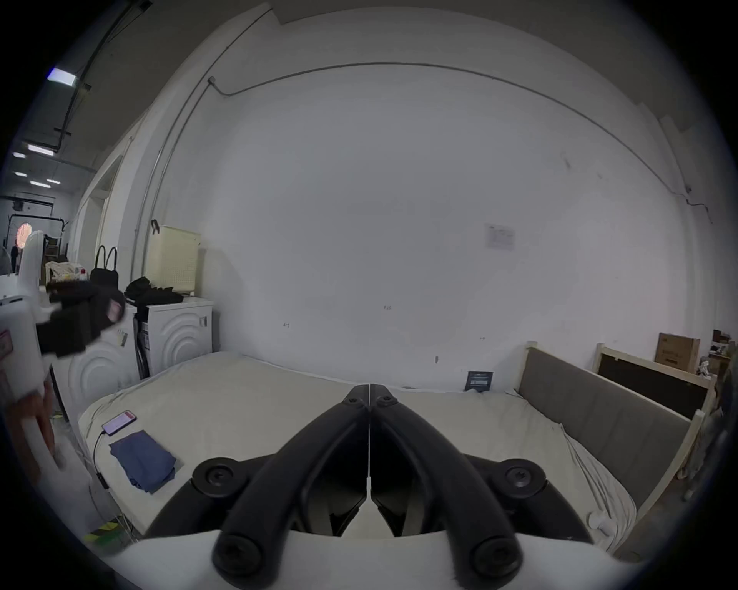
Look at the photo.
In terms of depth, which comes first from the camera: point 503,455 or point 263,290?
point 503,455

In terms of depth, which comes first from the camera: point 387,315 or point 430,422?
point 430,422

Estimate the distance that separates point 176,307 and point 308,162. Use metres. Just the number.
1.34

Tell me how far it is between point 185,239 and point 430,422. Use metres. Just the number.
1.93

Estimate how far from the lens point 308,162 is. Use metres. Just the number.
1.38

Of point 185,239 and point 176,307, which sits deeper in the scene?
point 185,239

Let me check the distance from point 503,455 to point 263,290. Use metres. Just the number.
1.63

